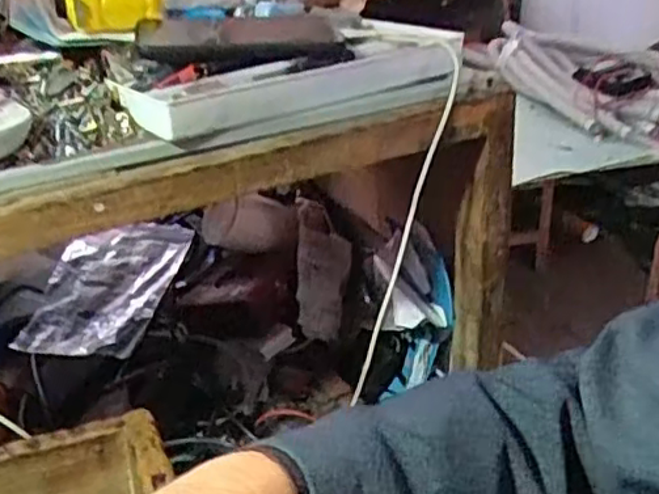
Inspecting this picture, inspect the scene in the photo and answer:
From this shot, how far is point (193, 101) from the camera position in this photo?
52.7cm

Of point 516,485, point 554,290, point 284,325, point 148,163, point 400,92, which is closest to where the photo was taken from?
point 516,485

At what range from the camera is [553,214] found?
1.876m

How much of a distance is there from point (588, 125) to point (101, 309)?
4.899ft

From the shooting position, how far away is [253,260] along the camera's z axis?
851 mm

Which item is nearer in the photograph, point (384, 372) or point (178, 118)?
point (178, 118)

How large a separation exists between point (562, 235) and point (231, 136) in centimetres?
150.5

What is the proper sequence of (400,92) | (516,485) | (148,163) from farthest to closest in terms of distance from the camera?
(400,92)
(148,163)
(516,485)

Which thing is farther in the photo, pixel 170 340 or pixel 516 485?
pixel 170 340

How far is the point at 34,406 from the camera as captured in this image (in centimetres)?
81.5

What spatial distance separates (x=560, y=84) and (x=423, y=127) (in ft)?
5.348

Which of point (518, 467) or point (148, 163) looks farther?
point (148, 163)

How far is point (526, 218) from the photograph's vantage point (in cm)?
185.0

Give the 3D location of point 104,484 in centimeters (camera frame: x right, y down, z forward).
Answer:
(-13.6, 14.3, 45.1)

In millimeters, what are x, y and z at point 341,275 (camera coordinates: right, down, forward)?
(13, 33, 874)

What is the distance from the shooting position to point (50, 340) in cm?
80.4

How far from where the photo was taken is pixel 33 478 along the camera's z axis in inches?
16.99

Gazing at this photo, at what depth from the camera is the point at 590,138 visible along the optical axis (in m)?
1.938

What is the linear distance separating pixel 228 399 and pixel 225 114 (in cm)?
38.9

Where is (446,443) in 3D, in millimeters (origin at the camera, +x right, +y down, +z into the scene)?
(48, 81, 316)

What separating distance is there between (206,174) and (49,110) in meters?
0.134

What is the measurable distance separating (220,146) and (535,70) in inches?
69.52

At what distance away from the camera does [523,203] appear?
71.81 inches
